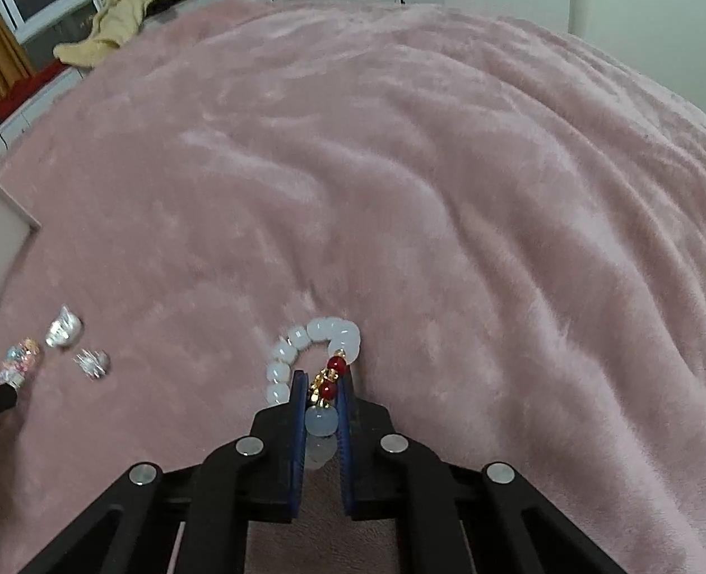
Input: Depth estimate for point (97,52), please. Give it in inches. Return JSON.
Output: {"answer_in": 39}
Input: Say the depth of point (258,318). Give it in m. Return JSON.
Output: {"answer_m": 0.16}
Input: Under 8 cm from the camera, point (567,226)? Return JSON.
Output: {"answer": false}
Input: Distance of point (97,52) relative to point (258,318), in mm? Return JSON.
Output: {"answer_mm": 1806}
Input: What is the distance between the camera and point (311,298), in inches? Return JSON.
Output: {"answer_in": 7}
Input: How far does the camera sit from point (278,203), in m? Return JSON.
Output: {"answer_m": 0.20}
